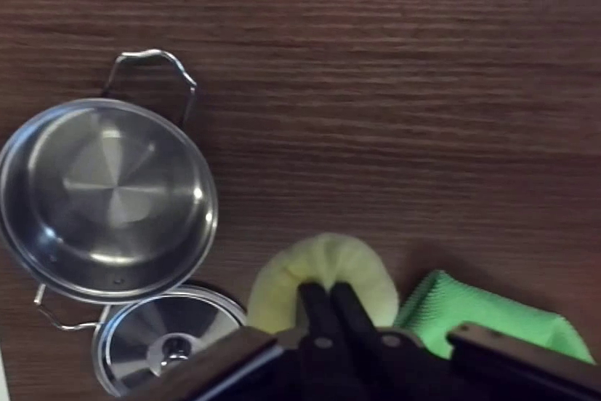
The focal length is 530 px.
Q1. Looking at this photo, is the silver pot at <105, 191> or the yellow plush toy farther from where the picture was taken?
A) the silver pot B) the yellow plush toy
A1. A

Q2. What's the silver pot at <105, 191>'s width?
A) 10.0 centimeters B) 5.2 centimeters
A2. A

